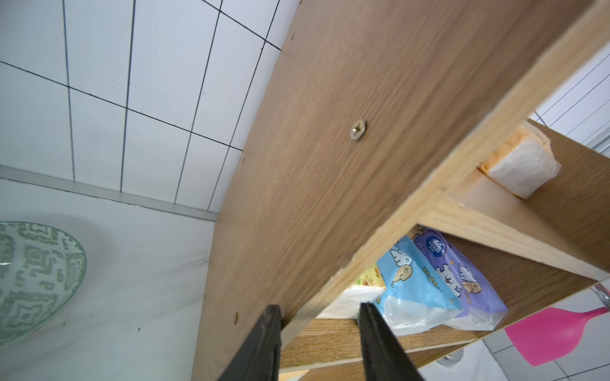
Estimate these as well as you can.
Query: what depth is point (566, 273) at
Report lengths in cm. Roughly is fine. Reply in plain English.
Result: Point (566, 273) is at a depth of 23 centimeters.
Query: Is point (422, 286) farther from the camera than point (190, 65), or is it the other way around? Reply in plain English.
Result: As for point (422, 286) and point (190, 65), the farther away is point (190, 65).
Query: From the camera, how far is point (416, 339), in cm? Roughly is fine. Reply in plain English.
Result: In camera coordinates, point (416, 339) has a depth of 22 centimeters.
